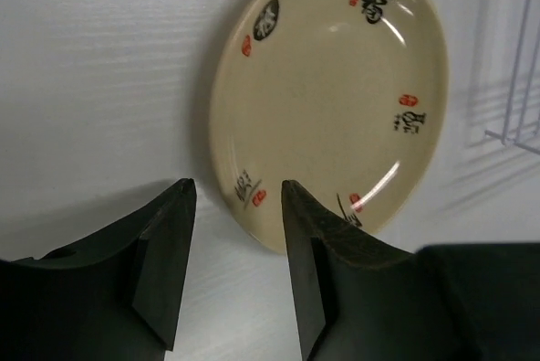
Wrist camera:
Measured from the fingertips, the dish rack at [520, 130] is 10.5 inches away.
